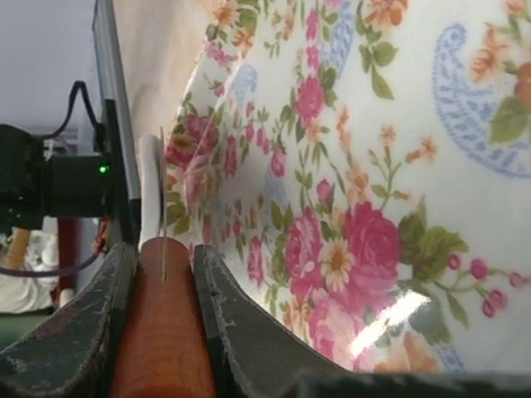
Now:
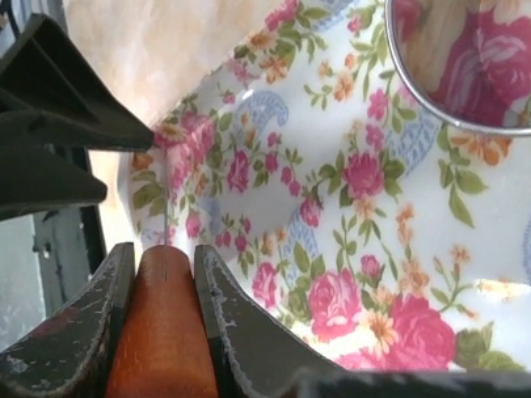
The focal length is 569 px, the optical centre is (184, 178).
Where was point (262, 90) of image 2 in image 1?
[240, 68]
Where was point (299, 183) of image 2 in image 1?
[268, 139]
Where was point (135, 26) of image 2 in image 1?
[165, 70]
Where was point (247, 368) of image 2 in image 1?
on the gripper
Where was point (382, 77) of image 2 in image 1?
out of view
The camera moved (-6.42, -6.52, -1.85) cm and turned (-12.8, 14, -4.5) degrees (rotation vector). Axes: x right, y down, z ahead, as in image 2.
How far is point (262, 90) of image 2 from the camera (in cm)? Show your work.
Same point in image 1: (240, 68)
Lens distortion: small
Without the rotation = (240, 68) rotated by (12.8, -14, 4.5) degrees = (113, -74)
Shift in y = -74 - 90 = -164 px
Pixels from centre = -74 - 178 = -252 px
Depth = (focal length · move down - pixels from centre · move ahead) / shift = (569 · (-6.52) - (-252) · (-1.85)) / (-164) = (-3709.88 - 466.2) / (-164) = -4176.08 / (-164) = 25.5 cm
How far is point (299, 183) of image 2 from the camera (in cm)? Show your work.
Same point in image 1: (268, 139)
Lens distortion: small
Without the rotation = (268, 139) rotated by (12.8, -14, 4.5) degrees = (136, 9)
Shift in y = 9 - 183 = -174 px
Pixels from centre = 9 - 178 = -169 px
Depth = (focal length · move down - pixels from centre · move ahead) / shift = (569 · (-6.52) - (-169) · (-1.85)) / (-174) = (-3709.88 - 312.65) / (-174) = -4022.53 / (-174) = 23.1 cm
